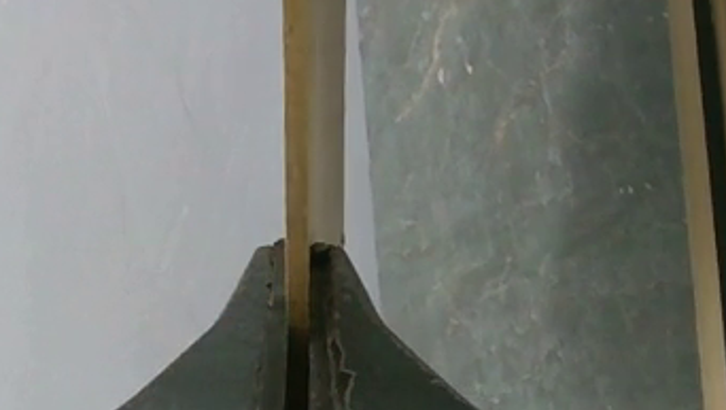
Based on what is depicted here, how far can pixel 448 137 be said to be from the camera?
23.61 inches

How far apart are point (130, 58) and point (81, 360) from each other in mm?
269

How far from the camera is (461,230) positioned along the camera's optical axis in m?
0.589

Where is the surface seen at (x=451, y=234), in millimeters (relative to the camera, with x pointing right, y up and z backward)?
(57, -19, -611)

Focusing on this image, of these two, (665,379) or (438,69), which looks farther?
(438,69)

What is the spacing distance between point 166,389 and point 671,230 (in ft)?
1.050

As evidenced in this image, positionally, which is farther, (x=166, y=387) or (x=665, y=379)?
(x=665, y=379)

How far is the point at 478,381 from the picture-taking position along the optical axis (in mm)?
580

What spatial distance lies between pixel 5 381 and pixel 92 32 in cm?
31.2

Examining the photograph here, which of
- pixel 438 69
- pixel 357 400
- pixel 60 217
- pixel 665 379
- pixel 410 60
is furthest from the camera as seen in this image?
pixel 60 217

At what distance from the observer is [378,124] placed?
74.9cm

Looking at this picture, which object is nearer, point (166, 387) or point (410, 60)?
point (166, 387)

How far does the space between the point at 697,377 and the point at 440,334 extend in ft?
0.941

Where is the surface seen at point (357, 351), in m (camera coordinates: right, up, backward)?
(-0.001, -0.015, -0.097)

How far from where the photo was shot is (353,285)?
0.404ft

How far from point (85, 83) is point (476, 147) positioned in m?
0.402

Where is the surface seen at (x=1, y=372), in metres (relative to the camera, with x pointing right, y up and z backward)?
(-0.309, -0.143, -0.771)

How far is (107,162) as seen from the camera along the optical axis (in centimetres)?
80.2

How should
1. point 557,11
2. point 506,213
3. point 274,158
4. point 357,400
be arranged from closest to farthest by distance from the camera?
1. point 357,400
2. point 557,11
3. point 506,213
4. point 274,158

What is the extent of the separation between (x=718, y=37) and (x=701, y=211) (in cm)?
6.2

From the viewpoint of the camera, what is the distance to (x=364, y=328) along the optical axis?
0.106m

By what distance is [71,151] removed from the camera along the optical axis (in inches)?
31.25

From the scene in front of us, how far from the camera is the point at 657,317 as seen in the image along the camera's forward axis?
39.0 cm
